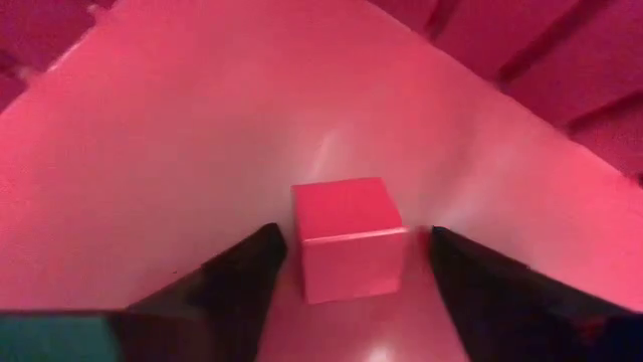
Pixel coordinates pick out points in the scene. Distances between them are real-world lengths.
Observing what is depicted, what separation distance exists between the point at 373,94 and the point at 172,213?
79 mm

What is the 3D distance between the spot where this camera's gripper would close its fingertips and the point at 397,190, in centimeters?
2.3

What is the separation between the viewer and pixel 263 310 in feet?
0.291

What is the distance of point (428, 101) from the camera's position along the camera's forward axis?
118 mm

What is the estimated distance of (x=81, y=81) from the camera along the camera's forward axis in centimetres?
10.8

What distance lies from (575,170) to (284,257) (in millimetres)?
110

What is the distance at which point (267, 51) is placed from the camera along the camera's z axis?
0.379 feet

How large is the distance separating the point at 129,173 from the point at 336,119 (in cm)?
7.1

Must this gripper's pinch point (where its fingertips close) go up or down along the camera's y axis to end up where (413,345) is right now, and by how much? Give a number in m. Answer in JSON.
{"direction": "down", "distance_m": 0.033}

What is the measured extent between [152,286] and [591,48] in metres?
0.142

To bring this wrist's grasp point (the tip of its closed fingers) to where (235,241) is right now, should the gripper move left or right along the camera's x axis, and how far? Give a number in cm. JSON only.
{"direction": "left", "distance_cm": 3.8}

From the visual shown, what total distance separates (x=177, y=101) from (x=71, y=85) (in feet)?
0.114

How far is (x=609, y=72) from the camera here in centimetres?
8.9

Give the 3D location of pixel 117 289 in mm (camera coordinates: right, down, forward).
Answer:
(-63, 32, 98)

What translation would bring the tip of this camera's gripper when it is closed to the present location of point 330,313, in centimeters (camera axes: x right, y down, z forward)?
(-0.8, 2.1, -0.7)

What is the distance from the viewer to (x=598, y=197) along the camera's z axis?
118 mm

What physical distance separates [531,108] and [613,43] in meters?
0.037

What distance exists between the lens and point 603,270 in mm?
113

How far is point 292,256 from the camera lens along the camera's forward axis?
4.09 inches

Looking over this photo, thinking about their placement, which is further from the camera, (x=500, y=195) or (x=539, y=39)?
(x=500, y=195)

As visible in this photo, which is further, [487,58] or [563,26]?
[487,58]

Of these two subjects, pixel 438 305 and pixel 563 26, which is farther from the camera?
pixel 438 305

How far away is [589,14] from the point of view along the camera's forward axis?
0.080m

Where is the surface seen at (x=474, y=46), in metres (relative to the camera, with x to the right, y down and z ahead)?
(0.052, -0.047, 0.111)

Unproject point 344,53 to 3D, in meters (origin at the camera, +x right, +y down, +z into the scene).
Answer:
(0.007, -0.047, 0.118)
